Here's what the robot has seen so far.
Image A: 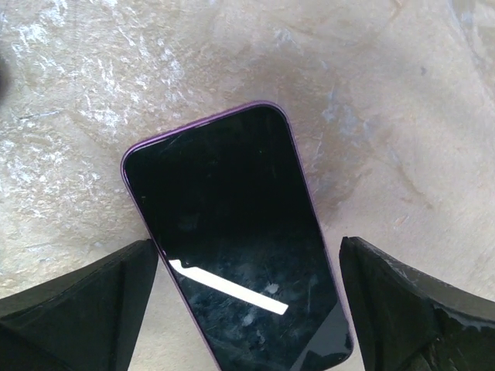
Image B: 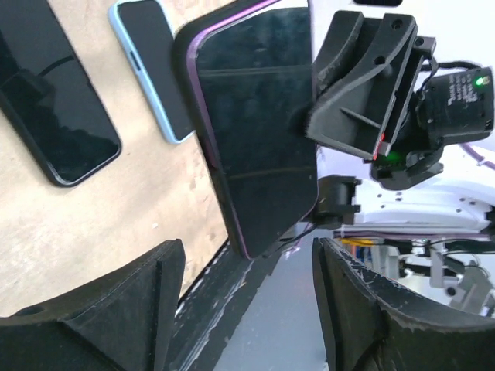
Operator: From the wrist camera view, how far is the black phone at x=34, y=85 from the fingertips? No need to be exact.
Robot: It's 22 cm.
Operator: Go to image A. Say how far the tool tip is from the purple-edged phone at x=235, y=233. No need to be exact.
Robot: That's about 1 cm.
